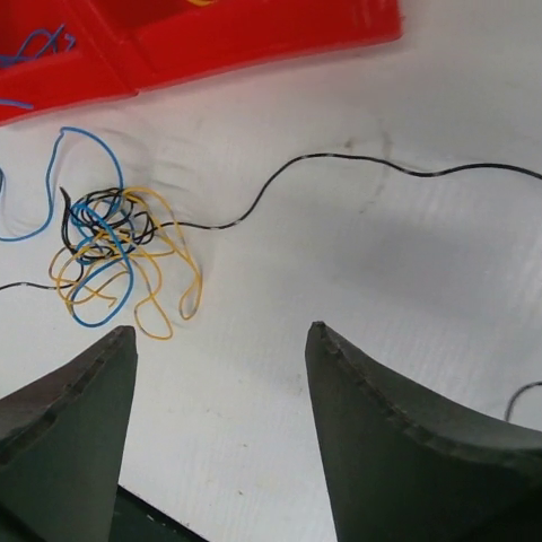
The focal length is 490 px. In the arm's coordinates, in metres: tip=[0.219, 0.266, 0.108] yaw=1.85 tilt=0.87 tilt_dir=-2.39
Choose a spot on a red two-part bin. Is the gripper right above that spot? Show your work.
Red two-part bin: at (153, 44)
Spot straight below the gripper: (314, 287)
Offset right in the picture ~ -0.057 m
Offset up in the picture ~ 0.106 m
Picture right, in the arm's axes = (cos(yaw), sin(yaw)) = (cos(1.85), sin(1.85)) = (-0.276, 0.961)
Picture up, in the arm's axes = (-sin(yaw), cos(yaw)) = (-0.961, -0.276)
Move = offset right * picture right + offset up * picture up = -0.057 * (-0.276, 0.961) + 0.106 * (-0.961, -0.276) = (-0.086, -0.084) m
New position = tip + move = (0.219, 0.266) + (-0.086, -0.084) = (0.133, 0.182) m
Distance to move = sqrt((-0.086)**2 + (-0.084)**2) = 0.120 m
Lined up (within 0.02 m)? 0.120 >= 0.02, so no
